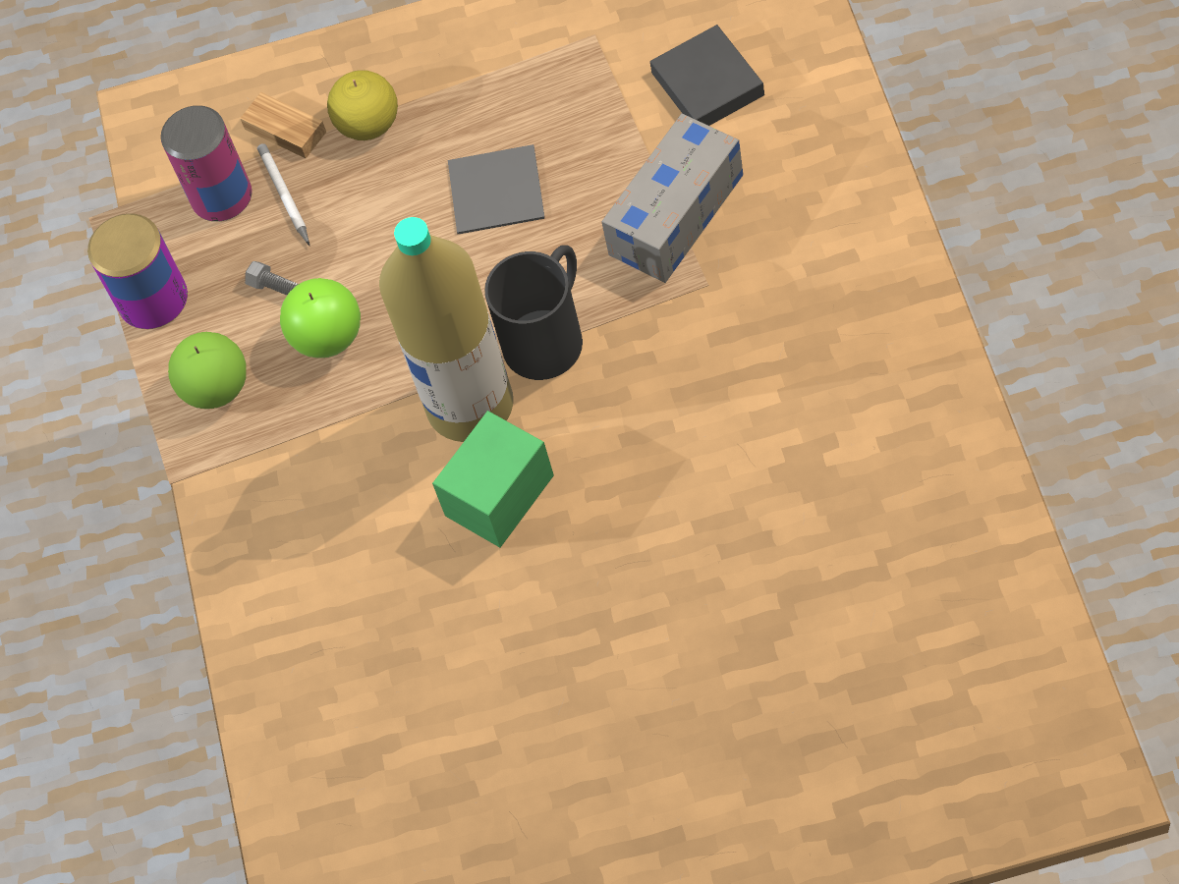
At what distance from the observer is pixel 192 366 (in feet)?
7.90

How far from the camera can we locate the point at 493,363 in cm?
233.0

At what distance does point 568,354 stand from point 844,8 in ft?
1.67

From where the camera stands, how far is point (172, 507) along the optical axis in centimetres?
337.0

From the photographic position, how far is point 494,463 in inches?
91.14

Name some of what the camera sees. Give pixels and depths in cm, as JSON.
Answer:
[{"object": "can", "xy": [206, 163], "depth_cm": 247.8}, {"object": "mug", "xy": [531, 299], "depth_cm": 244.6}]

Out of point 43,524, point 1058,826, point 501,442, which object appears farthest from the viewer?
point 43,524

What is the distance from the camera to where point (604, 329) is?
2453 millimetres

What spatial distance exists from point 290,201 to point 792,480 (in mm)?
617

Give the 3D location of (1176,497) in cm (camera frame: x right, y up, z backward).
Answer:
(76.1, -7.2, -319.4)

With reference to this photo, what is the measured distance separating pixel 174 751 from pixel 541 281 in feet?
3.54

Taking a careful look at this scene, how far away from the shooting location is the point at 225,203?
2542 millimetres

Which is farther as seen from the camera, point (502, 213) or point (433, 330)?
point (502, 213)

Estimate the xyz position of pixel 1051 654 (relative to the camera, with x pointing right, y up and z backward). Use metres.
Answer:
(0.419, -0.193, -2.233)

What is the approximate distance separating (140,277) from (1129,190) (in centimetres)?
156.2

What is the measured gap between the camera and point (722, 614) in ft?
7.52

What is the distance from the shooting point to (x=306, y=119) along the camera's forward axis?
102.15 inches

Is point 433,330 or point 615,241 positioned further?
point 615,241
